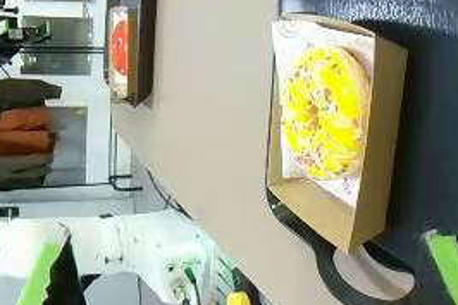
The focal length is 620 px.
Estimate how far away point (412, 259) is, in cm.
38.1
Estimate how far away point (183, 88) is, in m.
0.836
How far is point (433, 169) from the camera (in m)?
0.369
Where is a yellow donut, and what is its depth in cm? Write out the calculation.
Pixel: (326, 92)
Opposite edges: (315, 179), (331, 47)
Span in the image = sqrt((331 - 315)^2 + (179 - 47)^2) = 133 px
True span ≈ 9.7 cm
Depth = focal length * true span / span in the image = 620 * 9.7 / 133 = 45.2 cm
